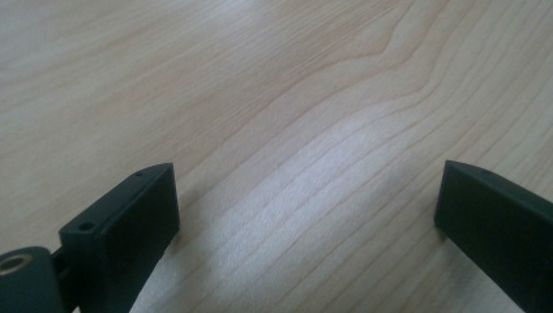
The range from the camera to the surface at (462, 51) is 12.7cm.
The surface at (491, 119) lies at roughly 11.3cm from the camera.
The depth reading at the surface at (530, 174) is 10.3cm.
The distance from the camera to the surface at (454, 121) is 11.3cm.
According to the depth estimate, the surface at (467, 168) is 7.6cm from the camera.
